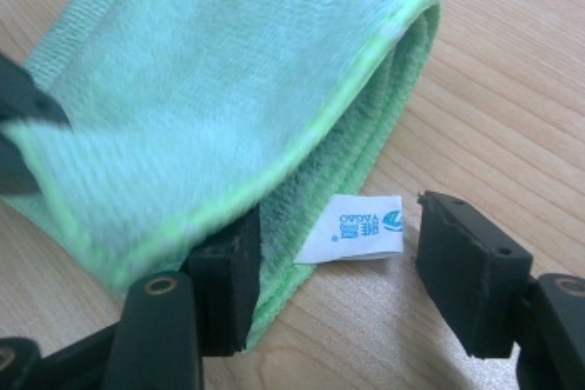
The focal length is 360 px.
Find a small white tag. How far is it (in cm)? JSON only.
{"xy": [357, 229], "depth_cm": 9.8}
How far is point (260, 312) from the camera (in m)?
0.103
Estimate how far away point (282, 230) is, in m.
0.100
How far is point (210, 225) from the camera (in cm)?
6.6
